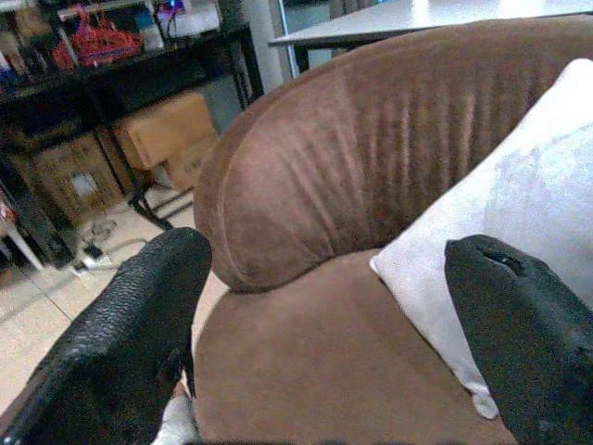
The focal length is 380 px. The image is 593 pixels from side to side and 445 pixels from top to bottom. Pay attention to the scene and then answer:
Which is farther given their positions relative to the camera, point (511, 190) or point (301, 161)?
point (301, 161)

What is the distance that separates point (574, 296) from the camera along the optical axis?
0.067 meters

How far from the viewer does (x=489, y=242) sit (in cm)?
8.9

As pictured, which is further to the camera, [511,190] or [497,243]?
[511,190]

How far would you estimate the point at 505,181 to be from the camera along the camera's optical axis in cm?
45.1

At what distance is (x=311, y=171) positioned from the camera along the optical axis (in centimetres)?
67.3

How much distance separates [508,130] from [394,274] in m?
0.286

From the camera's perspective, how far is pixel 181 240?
0.088 m

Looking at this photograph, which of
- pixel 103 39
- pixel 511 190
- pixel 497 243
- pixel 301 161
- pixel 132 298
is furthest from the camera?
pixel 103 39

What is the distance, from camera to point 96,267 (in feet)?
4.960

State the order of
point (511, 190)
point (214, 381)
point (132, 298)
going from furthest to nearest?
point (214, 381), point (511, 190), point (132, 298)

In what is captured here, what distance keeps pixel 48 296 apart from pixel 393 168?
142.4cm

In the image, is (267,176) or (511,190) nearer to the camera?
(511,190)

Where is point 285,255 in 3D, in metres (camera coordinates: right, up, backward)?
(-0.029, -0.059, -0.687)

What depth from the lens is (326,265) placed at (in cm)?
73.1

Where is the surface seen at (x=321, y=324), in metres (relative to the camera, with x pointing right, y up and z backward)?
(0.029, -0.158, -0.583)

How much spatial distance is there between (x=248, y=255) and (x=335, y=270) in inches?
6.58

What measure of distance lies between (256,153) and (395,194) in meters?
0.257

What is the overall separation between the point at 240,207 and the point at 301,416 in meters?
0.329

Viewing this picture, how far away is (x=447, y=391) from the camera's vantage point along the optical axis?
45.9cm

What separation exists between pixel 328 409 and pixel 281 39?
0.917 meters

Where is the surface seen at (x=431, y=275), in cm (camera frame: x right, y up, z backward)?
(16.3, -6.7, -47.6)

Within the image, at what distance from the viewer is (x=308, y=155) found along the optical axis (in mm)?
668
